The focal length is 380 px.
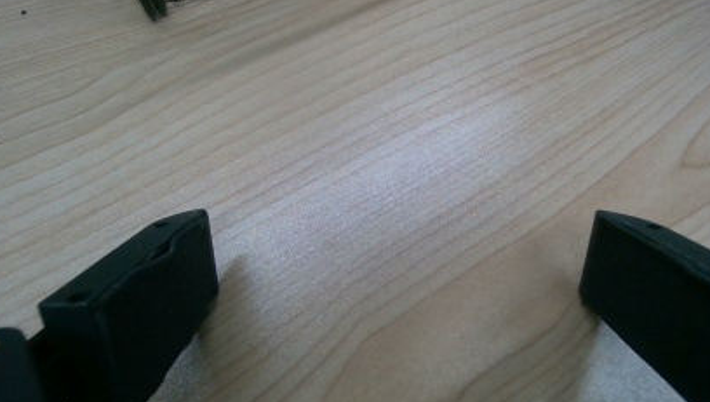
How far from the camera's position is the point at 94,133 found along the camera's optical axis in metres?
0.122

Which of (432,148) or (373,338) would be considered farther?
(432,148)

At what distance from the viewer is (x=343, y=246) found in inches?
4.11

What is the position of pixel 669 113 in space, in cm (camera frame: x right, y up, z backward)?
(10.5, 2.9, -12.4)

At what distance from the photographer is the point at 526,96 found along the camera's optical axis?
0.419 ft

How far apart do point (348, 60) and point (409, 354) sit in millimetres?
100

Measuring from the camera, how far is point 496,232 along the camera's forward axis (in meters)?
0.106

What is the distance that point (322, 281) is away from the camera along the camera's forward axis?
0.328 ft

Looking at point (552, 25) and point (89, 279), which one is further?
point (552, 25)

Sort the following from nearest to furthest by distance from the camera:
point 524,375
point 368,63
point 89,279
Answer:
1. point 89,279
2. point 524,375
3. point 368,63

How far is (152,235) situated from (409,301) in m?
0.062

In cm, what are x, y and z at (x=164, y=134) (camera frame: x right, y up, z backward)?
(-6.1, 2.1, -12.2)

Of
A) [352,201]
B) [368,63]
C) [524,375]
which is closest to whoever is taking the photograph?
[524,375]

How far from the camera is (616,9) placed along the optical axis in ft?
0.482

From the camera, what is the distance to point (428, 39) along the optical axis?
0.140m

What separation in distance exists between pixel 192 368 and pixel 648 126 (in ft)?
0.504

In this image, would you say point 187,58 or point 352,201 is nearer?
point 352,201

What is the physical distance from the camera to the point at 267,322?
3.76 inches

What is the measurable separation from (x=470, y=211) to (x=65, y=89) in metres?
0.141

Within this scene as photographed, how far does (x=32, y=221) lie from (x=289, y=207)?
74 mm

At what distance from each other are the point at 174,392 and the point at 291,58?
0.359 feet

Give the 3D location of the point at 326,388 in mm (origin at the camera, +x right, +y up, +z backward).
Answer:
(-7, -44, -89)

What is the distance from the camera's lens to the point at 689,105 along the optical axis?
0.412 ft
